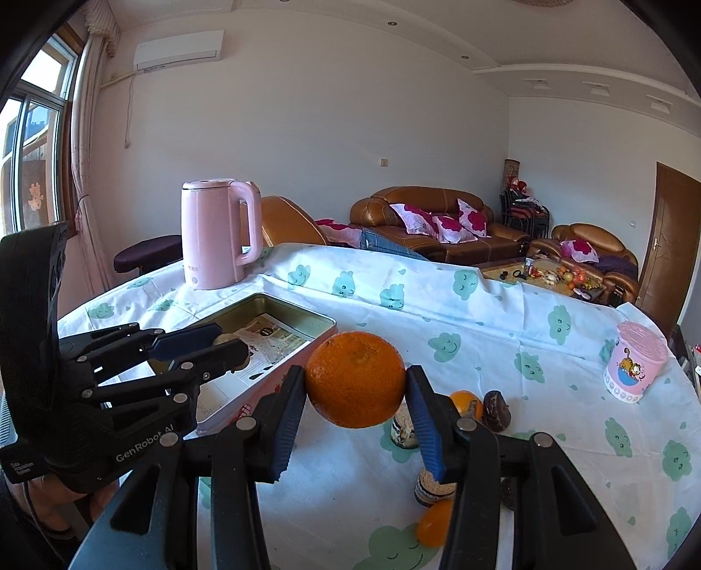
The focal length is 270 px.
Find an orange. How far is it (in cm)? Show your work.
Pixel: (356, 376)
Edge pixels: (305, 381), (404, 378)
Size in the image = √((404 - 305)² + (381 - 378)²) = 99 px
Actual size ≈ 4.2 cm
Distance = focal length × actual size / size in the image = 270 × 4.2 / 99 = 11.5 cm
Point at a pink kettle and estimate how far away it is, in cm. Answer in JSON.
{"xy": [215, 260], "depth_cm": 47.8}
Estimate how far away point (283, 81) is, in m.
1.740
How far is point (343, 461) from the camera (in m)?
0.199
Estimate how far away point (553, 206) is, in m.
3.002
